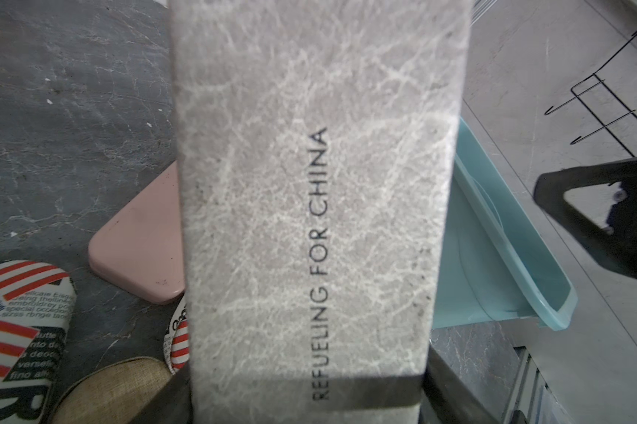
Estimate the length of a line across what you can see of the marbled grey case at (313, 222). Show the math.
True size: about 6.2 cm
Opposite edges: (183, 222), (444, 222)
Size in the image = 444 - 183 = 261 px
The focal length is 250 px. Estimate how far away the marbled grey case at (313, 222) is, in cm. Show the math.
Distance from the camera = focal length * true size / size in the image = 250 * 6.2 / 261 = 5.9 cm
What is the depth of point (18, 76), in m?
0.211
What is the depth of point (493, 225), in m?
0.235
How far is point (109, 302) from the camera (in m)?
0.178
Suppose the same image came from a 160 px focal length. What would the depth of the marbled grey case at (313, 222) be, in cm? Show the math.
Distance from the camera = focal length * true size / size in the image = 160 * 6.2 / 261 = 3.8 cm
